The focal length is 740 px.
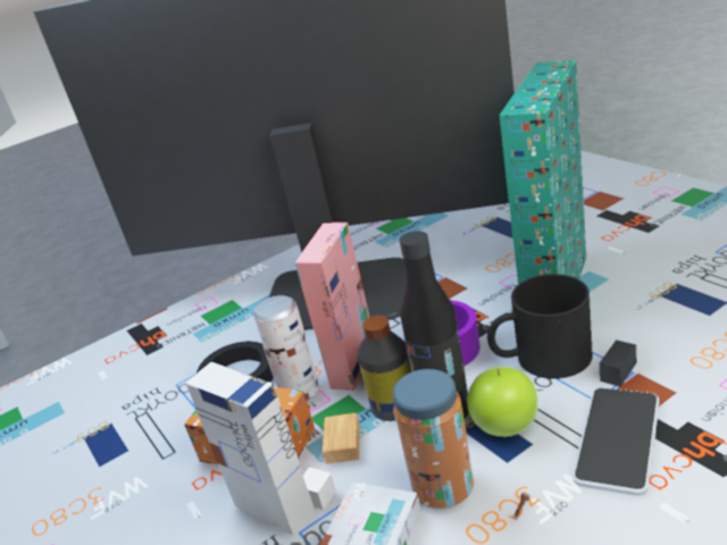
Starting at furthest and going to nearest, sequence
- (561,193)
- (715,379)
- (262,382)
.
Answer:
(561,193)
(715,379)
(262,382)

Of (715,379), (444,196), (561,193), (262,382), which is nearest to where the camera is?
(262,382)

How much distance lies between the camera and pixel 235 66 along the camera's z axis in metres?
0.960

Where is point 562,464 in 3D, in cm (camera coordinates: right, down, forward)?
(20.5, 19.8, 75.9)

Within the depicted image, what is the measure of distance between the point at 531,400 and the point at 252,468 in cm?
29.7

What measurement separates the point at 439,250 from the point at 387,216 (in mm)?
175

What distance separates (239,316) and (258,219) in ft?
0.542

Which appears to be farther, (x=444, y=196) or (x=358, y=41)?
(x=444, y=196)

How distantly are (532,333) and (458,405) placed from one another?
0.650 feet

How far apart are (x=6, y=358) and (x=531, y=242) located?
204.2 cm

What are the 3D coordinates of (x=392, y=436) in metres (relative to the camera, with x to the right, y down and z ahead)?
(0.033, 0.188, 0.845)

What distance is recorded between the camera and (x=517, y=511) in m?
0.711

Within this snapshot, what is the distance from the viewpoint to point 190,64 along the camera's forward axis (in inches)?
37.93

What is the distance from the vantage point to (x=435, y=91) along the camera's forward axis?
3.134ft

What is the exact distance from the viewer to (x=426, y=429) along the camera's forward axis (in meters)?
0.682

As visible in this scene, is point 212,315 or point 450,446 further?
point 212,315

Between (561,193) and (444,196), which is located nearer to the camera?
(561,193)

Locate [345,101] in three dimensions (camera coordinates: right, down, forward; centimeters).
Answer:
(-2.3, -22.6, 97.2)

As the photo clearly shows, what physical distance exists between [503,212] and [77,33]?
0.717 m

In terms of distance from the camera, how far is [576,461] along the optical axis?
0.750 meters

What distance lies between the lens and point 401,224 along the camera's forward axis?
4.282 feet

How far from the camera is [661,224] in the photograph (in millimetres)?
1131

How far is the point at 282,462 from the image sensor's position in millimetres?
715
